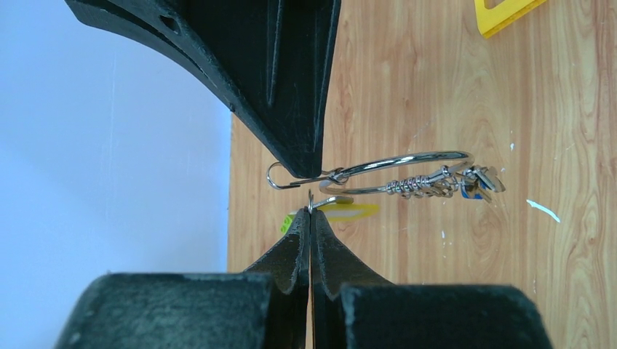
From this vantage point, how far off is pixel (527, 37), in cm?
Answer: 32.7
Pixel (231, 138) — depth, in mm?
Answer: 724
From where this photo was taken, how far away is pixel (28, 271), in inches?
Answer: 19.5
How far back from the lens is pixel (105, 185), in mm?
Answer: 571
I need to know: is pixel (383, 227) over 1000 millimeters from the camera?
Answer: No.
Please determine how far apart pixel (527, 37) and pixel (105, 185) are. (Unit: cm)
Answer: 67.4
